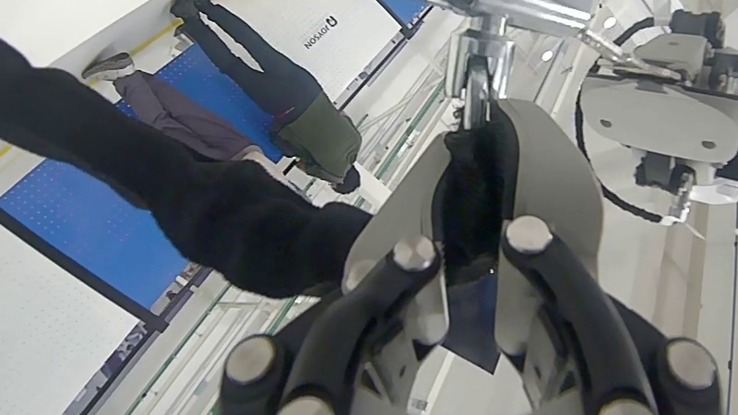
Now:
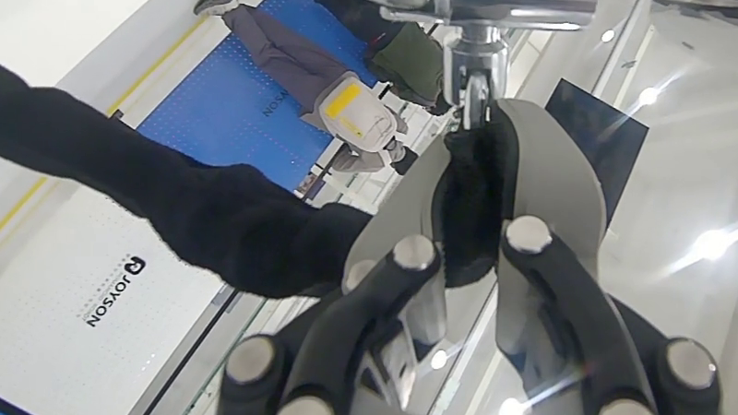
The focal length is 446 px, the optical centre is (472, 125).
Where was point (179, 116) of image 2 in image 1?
[49, 188]
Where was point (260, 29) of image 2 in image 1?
[156, 98]
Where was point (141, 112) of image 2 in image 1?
[3, 184]
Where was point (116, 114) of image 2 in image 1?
out of view
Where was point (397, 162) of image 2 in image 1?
hidden
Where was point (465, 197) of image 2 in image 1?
moved
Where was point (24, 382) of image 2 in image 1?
out of view
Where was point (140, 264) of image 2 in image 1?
out of view
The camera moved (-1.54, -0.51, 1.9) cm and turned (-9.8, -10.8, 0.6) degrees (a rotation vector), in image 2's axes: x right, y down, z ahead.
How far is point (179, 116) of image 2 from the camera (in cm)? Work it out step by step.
Match in image 1: (49, 188)
Lens distortion: too large to triangulate
Depth ~ 261.0 cm
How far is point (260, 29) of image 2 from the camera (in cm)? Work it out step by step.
Match in image 1: (156, 98)
Lens distortion: too large to triangulate
Depth ~ 258.6 cm
